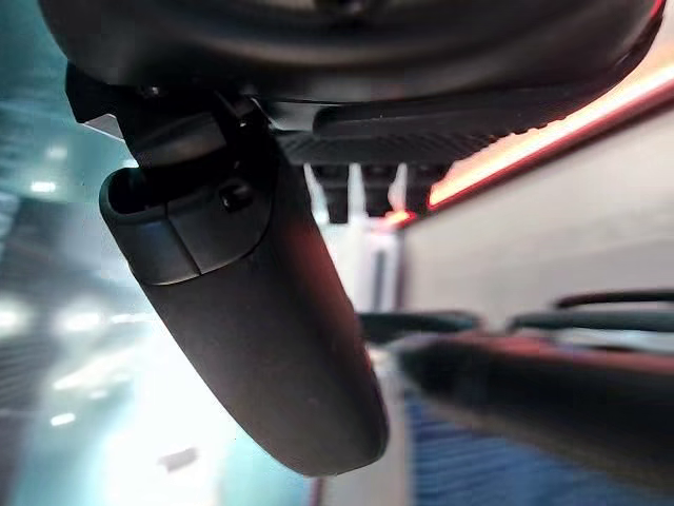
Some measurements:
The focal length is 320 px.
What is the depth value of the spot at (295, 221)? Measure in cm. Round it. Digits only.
7
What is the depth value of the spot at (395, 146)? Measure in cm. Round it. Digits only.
7
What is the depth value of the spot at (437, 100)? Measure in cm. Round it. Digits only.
6
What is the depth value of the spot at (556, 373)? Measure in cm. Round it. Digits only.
12
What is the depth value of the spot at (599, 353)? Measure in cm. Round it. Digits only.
12
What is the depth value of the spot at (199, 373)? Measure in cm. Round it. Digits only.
7
